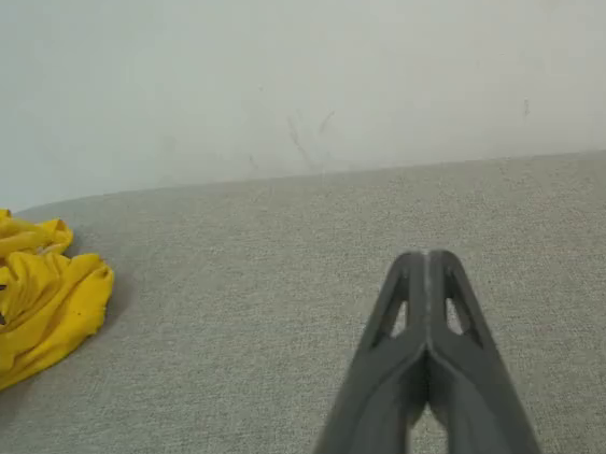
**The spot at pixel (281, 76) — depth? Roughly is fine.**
581 millimeters

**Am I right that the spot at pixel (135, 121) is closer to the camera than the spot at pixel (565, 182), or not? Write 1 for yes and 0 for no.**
0

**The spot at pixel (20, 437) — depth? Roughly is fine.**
306 millimeters

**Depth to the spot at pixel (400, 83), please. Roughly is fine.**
563 millimeters

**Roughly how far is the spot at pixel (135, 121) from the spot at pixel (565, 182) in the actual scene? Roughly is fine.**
465 millimeters

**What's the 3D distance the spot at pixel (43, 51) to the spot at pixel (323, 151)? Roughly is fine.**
296 millimeters

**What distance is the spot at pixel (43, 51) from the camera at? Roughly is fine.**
605 millimeters

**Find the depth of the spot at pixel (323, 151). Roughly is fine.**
627 millimeters

